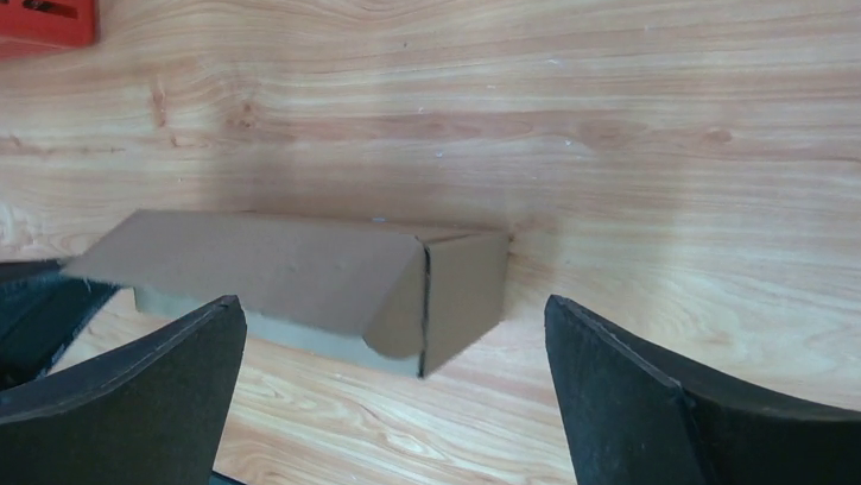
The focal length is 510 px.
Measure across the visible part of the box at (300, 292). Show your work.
Physical size ≈ 20.9 cm
Opposite edges: (71, 275), (501, 307)
Apparent size = √((501 − 71)² + (307 − 275)²) = 431 px
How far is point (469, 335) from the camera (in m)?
0.236
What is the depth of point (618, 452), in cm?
9.9
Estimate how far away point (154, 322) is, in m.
0.416
